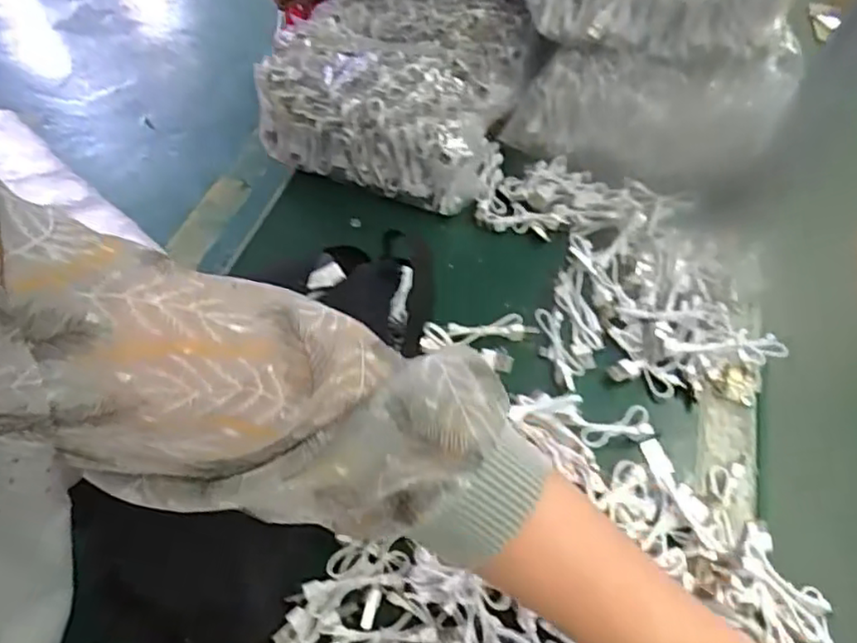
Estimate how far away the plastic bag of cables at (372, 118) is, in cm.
60.6
